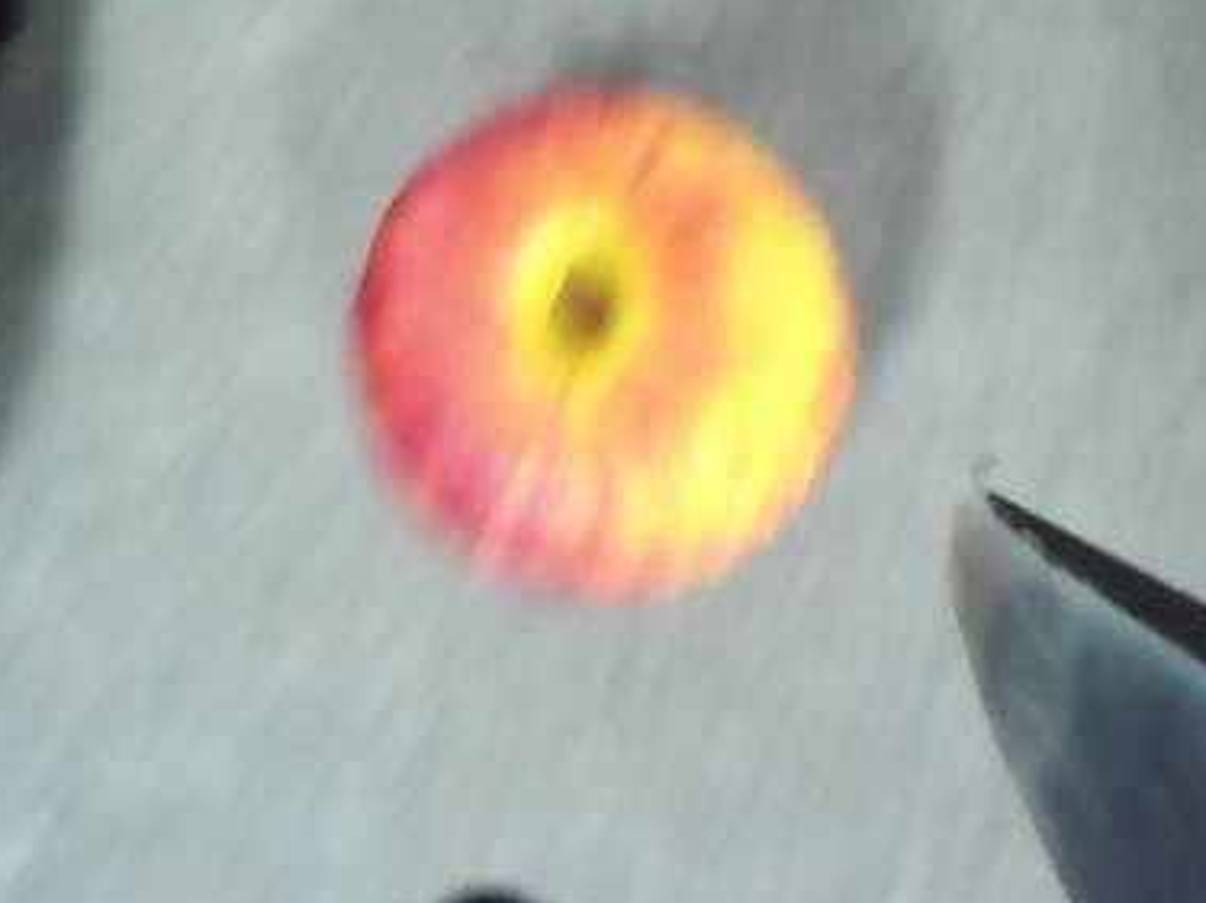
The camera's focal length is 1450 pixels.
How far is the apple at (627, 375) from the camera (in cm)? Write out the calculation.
Actual size ≈ 7.2 cm
Opposite edges: (476, 124), (738, 559)
Size in pixels = sqrt((738 - 476)^2 + (559 - 124)^2) = 508 px
Distance = focal length * actual size / size in pixels = 1450 * 7.2 / 508 = 20.6 cm
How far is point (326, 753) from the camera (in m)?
0.270
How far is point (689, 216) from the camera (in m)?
0.196
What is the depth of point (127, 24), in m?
0.296
